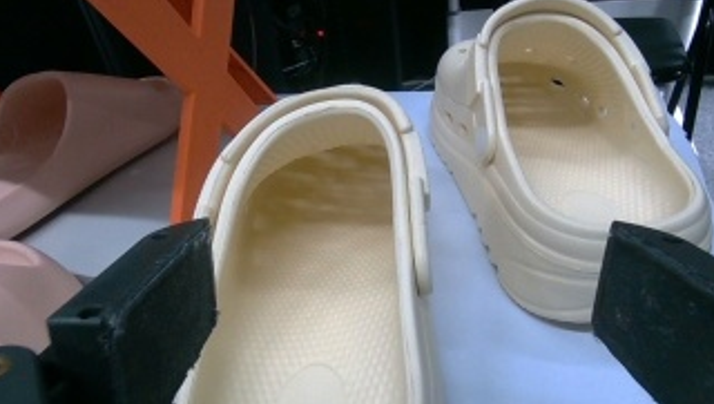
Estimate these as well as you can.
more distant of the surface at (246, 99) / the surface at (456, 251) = The surface at (246, 99)
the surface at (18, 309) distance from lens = 189 mm
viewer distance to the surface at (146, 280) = 72 mm
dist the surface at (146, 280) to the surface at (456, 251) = 212 mm
